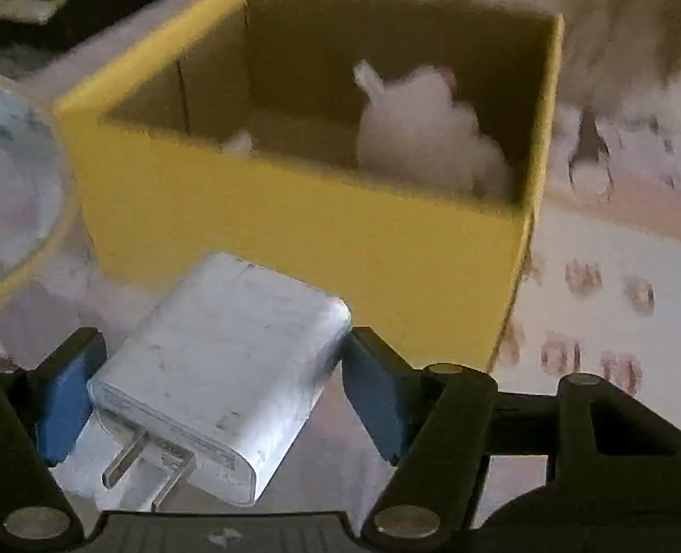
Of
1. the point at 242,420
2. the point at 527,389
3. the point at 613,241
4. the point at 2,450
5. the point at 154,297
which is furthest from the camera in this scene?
the point at 613,241

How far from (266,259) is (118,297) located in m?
0.113

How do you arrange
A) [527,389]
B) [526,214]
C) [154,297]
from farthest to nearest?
1. [154,297]
2. [527,389]
3. [526,214]

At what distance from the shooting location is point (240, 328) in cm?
12.9

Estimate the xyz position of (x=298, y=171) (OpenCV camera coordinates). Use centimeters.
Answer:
(-1.7, -4.2, 25.2)

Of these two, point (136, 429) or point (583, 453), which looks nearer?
point (583, 453)

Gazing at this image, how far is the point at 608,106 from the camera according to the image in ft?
1.625

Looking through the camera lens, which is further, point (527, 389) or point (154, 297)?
point (154, 297)

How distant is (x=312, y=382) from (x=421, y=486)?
6.3 centimetres

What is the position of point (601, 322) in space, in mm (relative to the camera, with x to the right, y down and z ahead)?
(154, 30, 348)

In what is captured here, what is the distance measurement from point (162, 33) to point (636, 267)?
33.4 cm

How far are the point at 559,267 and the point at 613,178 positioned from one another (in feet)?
0.372

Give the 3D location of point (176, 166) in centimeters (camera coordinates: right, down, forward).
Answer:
(-7.4, -5.0, 27.8)

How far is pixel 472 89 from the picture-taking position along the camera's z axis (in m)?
0.418

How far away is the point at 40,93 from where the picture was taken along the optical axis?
529 millimetres

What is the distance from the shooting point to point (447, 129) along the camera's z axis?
1.209 ft

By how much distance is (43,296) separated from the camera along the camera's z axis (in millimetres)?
374

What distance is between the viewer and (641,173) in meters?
0.444

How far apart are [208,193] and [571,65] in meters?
0.368

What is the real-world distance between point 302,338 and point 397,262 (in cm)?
14.4

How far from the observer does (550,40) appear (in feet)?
1.189

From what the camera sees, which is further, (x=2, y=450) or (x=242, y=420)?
(x=242, y=420)

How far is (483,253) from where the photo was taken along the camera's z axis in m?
0.249
